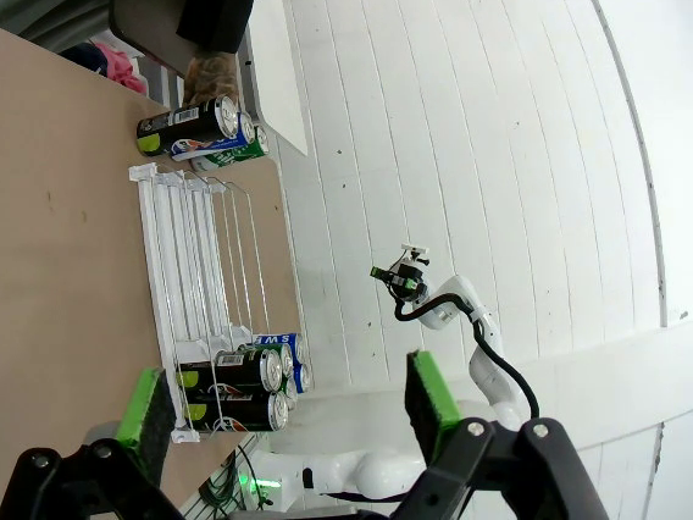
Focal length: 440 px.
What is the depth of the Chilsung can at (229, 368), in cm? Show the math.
True size ≈ 5.5 cm
Edge pixels: (228, 351), (231, 393)
Size in pixels = √((231 − 228)² + (393 − 351)²) = 42 px
Distance from the camera = focal length × true size ÷ size in pixels = 440 × 5.5 ÷ 42 = 57.6 cm
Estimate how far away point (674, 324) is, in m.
1.67
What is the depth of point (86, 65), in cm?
146.7
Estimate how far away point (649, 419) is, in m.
1.64
